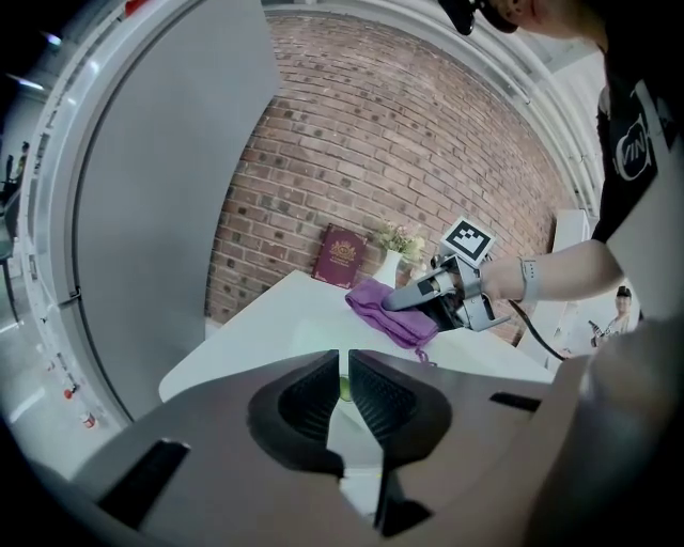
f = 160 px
Q1. Estimate the distance that separates pixel x=283, y=233 and pixel x=260, y=185. Use cm. Round it. Digits only.
A1. 23

Q2. I want to know how far pixel x=283, y=233 is from the camera. Use cm. Round it. Digits only.
A2. 63

Q3. How far is pixel x=397, y=283 from me, looking through this camera in cm? Round it. Digits only.
A3. 71

Q4. What distance is pixel x=410, y=254 from the camera at in cm? Round it. Digits only.
A4. 57

